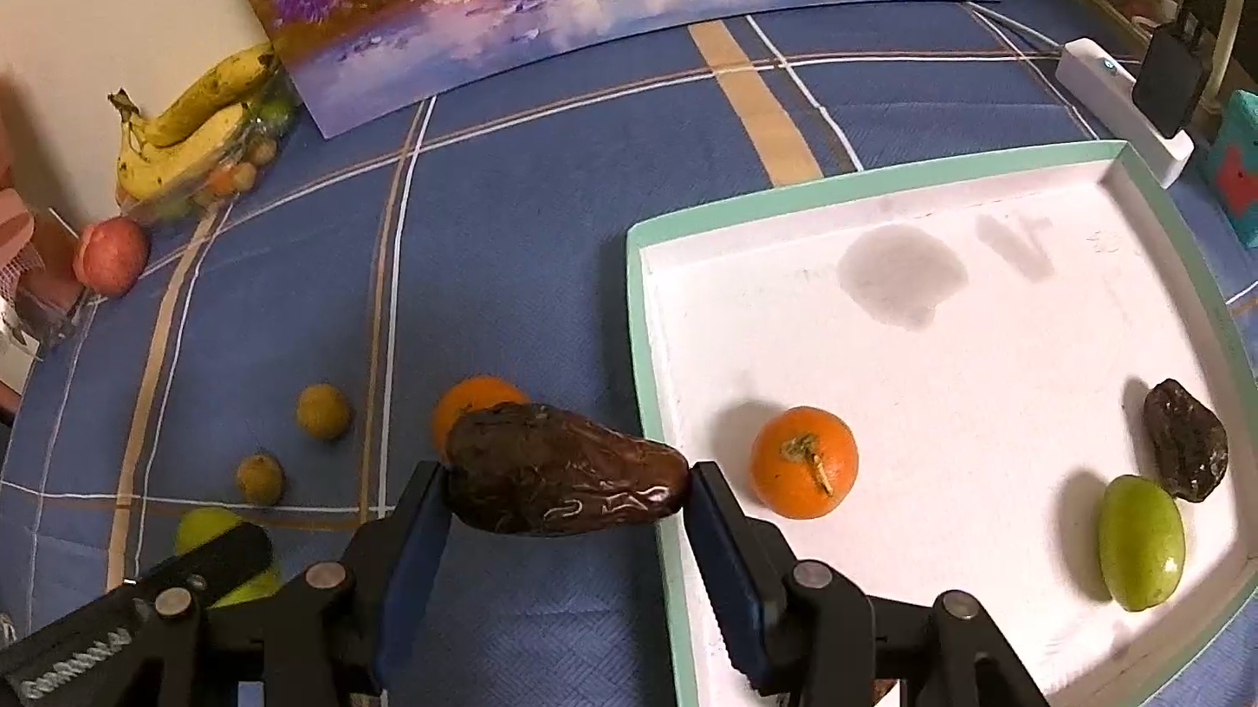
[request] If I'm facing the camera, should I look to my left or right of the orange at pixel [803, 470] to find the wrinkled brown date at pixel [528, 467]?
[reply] right
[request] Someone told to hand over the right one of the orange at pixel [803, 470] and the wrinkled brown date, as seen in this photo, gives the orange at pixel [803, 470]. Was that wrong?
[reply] no
